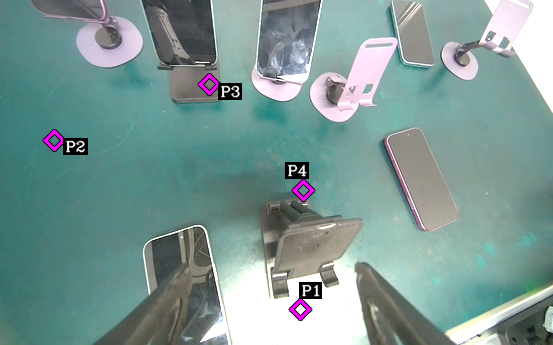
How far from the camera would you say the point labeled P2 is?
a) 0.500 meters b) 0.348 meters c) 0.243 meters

c

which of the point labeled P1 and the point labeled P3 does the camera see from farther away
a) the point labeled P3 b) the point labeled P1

a

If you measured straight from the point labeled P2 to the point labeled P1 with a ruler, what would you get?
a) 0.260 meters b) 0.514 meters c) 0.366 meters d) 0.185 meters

c

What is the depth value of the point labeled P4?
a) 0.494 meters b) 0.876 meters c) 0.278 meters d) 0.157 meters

c

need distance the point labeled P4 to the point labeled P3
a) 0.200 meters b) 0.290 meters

a

